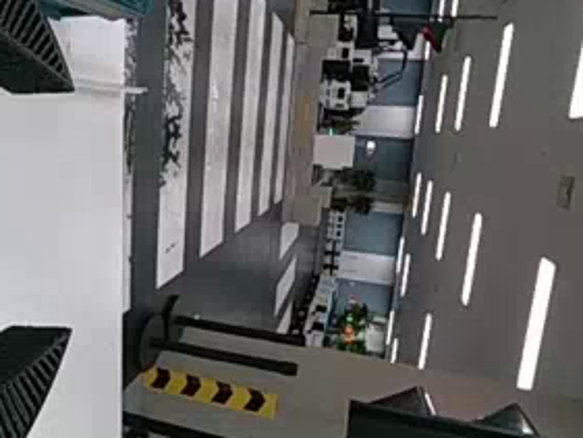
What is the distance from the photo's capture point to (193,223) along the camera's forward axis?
3145mm

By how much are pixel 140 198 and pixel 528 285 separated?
370.6 cm

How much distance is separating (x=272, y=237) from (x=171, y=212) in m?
3.63

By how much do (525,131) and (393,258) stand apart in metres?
10.19

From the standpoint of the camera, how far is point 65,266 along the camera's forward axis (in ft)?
1.86

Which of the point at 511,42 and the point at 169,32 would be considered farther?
the point at 511,42

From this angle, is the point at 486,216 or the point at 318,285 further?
the point at 318,285

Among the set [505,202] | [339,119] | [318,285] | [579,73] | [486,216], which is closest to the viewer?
[579,73]

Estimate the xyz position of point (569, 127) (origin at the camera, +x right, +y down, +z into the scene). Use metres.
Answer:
(2.238, -0.748, 3.943)

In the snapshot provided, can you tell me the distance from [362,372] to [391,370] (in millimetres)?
205

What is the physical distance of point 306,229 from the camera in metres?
10.48

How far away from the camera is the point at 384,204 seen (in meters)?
14.74

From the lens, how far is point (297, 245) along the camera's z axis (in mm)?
9296

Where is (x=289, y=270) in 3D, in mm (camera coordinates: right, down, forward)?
(-63, 948, 8342)

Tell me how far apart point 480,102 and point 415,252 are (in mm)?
5146

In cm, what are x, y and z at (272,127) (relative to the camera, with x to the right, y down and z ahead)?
(-23.7, -110.1, 541.7)

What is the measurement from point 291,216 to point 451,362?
122.66 inches

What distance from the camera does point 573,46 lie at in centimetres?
408.9

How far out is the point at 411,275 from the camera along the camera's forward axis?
38.754 feet

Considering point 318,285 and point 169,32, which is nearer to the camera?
point 169,32

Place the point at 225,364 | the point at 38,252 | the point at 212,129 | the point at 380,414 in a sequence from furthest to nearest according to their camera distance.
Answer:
1. the point at 212,129
2. the point at 225,364
3. the point at 380,414
4. the point at 38,252

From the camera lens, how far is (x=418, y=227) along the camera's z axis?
39.144 ft

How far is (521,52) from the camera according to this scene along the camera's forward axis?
17.814 ft
